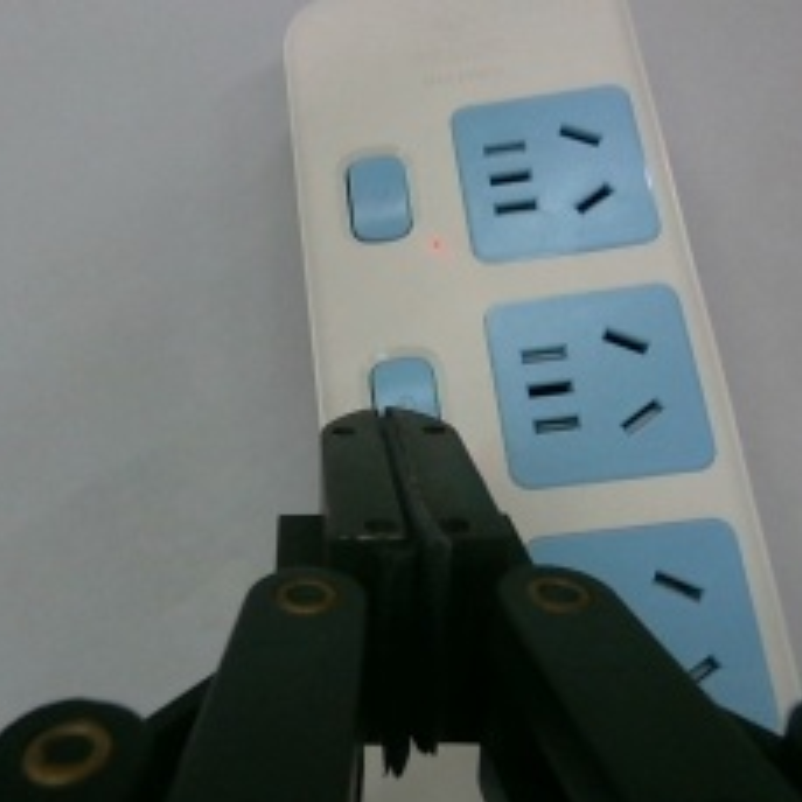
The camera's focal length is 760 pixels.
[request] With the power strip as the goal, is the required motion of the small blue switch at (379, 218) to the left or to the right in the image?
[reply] Right.
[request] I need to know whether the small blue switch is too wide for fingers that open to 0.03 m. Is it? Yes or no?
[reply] No.
